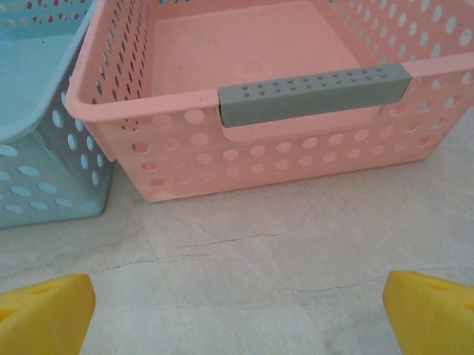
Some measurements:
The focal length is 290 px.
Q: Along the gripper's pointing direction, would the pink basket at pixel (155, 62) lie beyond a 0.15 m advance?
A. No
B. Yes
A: B.
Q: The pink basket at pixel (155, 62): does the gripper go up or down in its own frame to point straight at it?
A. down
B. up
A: B.
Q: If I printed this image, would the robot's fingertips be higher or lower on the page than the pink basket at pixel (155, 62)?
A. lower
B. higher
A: A.
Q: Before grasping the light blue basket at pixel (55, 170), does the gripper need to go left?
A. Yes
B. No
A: A.
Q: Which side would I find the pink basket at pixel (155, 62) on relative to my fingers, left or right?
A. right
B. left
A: B.
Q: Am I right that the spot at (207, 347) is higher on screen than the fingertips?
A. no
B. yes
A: A.
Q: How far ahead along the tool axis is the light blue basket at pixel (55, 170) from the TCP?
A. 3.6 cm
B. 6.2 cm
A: B.
